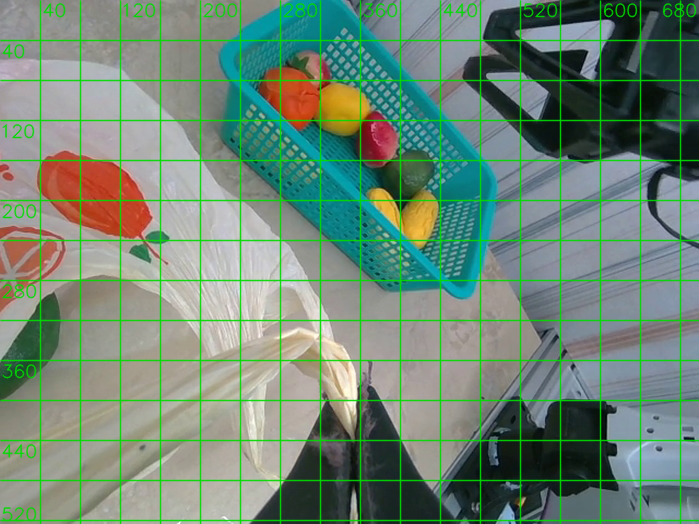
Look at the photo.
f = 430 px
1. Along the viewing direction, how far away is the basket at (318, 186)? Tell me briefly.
Estimated at 43.6 cm.
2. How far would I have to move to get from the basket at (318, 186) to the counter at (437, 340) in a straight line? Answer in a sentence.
I get 26.8 cm.
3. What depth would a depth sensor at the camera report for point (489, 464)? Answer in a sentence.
I'd estimate 51.7 cm.
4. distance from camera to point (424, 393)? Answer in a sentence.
I'd estimate 51.2 cm.
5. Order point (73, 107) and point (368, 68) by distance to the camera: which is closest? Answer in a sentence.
Point (73, 107) is closer to the camera.
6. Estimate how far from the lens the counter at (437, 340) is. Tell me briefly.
56.4 cm or so.
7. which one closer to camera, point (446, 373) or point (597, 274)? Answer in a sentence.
The closer one is point (446, 373).
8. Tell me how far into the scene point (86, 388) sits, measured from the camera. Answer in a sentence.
The camera is 30.6 cm from point (86, 388).
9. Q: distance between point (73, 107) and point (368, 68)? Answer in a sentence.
I get 40.9 cm.
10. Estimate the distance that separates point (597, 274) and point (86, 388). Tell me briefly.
approx 72.4 cm
